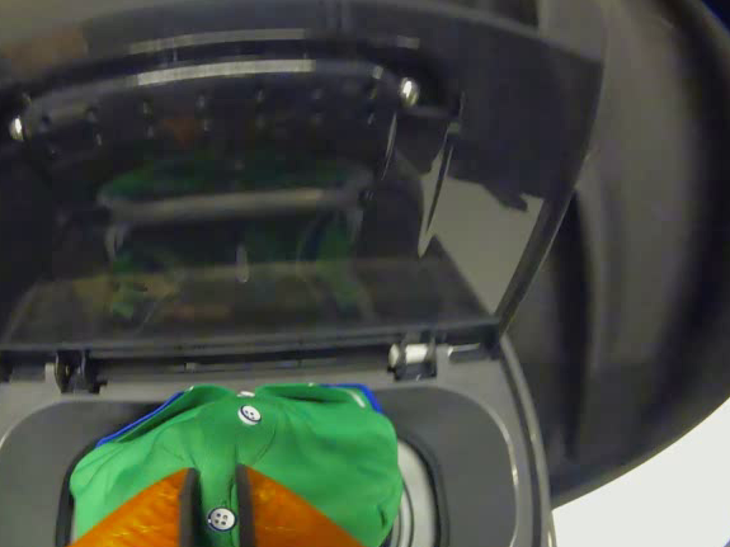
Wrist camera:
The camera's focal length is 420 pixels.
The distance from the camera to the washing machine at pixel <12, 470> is 17.7 cm.
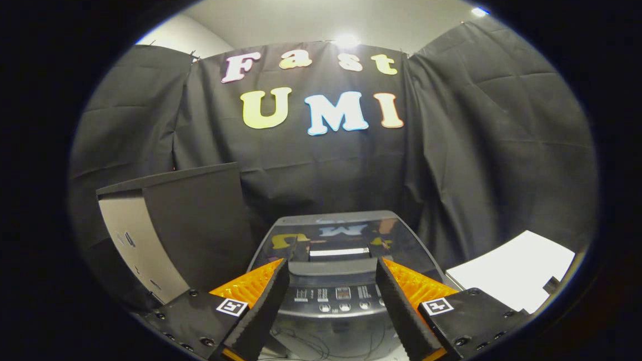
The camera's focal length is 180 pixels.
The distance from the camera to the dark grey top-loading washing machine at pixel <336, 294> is 22.6 cm.
